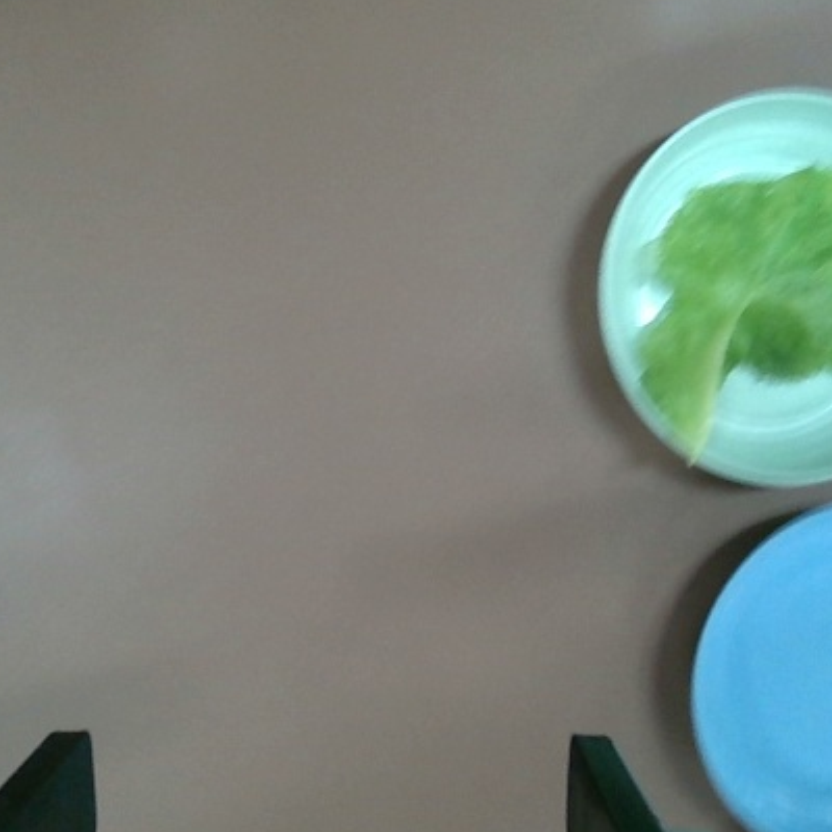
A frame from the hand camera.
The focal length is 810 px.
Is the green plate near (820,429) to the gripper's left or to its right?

right

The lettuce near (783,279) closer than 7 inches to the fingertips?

No

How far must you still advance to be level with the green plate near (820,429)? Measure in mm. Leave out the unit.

276

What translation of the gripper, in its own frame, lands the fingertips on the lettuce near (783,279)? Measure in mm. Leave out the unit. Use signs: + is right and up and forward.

(217, 140, 263)

